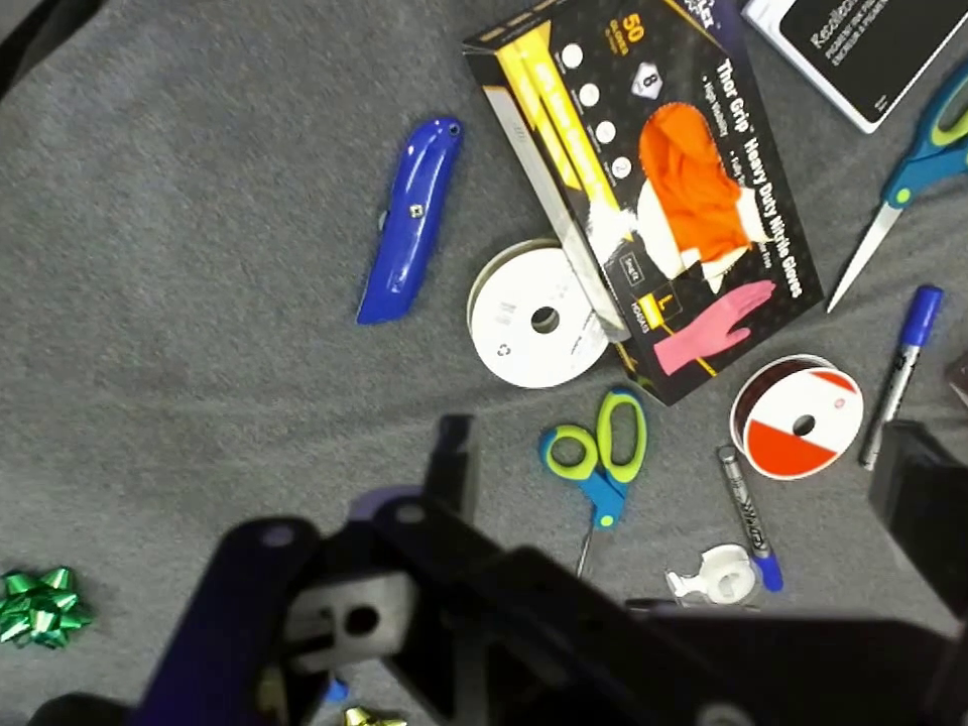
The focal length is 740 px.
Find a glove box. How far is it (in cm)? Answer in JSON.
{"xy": [657, 193], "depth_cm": 41.9}
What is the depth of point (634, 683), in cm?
7.4
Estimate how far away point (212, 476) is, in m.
0.517
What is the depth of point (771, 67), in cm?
47.3
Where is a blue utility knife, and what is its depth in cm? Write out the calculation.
Location: (410, 223)
Edges: (385, 322), (440, 118)
Size in pixels = √((440 − 385)² + (322 − 118)²) = 211 px
Actual size ≈ 13.3 cm
Depth = focal length × actual size / size in pixels = 740 × 13.3 / 211 = 46.6 cm
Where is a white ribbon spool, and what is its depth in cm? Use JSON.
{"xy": [514, 314], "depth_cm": 48.9}
